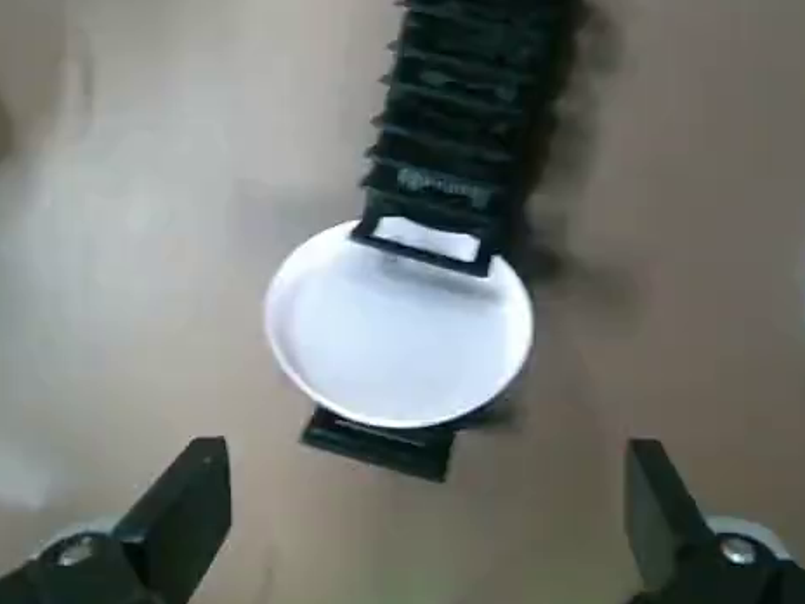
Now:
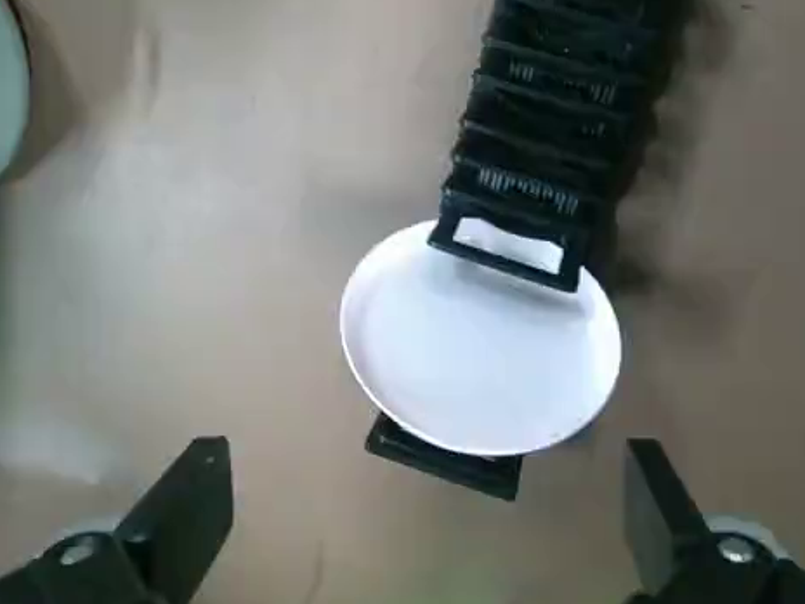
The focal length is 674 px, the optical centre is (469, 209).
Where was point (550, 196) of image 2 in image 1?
[463, 191]
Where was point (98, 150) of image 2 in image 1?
[33, 172]
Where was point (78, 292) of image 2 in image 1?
[18, 313]
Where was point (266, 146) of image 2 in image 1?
[197, 160]
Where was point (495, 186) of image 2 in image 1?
[413, 184]
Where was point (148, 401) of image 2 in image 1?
[92, 418]
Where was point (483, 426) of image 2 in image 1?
[404, 402]
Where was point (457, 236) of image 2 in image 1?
[377, 233]
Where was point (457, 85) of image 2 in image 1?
[370, 92]
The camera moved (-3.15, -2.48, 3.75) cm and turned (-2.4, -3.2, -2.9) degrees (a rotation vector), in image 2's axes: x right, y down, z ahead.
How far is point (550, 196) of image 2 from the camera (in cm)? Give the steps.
Match in image 1: (463, 191)
Lens distortion: small
With the camera's turn undone = (463, 191) rotated by (2.4, 3.2, 2.9) degrees = (502, 163)
Shift in x = 502 - 550 = -48 px
Pixels from centre = 502 - 469 = 33 px
Depth = (focal length · move right - pixels from centre · move ahead) / shift = (674 · (-3.15) - 33 · 3.75) / (-48) = (-2123.1 - 123.75) / (-48) = -2246.85 / (-48) = 46.8 cm
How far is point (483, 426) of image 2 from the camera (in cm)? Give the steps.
Match in image 1: (404, 402)
Lens distortion: small
With the camera's turn undone = (404, 402) rotated by (2.4, 3.2, 2.9) degrees = (434, 369)
Shift in y = 369 - 426 = -57 px
Pixels from centre = 369 - 209 = 160 px
Depth = (focal length · move down - pixels from centre · move ahead) / shift = (674 · (-2.48) - 160 · 3.75) / (-57) = (-1671.52 - 600) / (-57) = -2271.52 / (-57) = 39.9 cm
